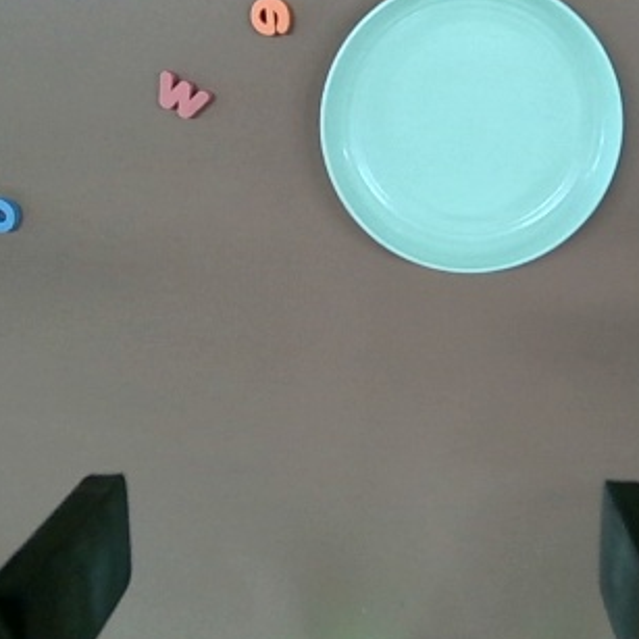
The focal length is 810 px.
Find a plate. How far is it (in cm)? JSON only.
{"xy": [473, 109], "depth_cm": 54.6}
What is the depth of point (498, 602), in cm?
64.9
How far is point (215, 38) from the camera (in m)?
0.547
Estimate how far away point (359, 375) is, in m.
0.605
